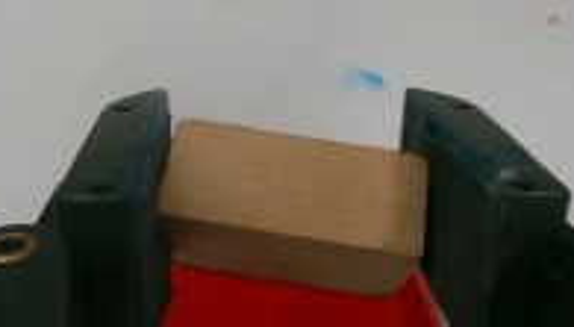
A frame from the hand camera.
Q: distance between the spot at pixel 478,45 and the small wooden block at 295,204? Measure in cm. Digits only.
12.4
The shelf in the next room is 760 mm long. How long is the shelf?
760 mm
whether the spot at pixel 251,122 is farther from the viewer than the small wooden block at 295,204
yes
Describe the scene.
A plain wooden block sits between two dark gripper jaws, with part of a bright red object below it. Behind them is a pale surface with a blue smudge and a small reddish mark.
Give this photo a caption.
A wooden block between the dark jaws of a gripper, above something bright red.
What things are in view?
A wooden block, two dark gripper jaws, something bright red and a pale surface with a blue smudge are in view.
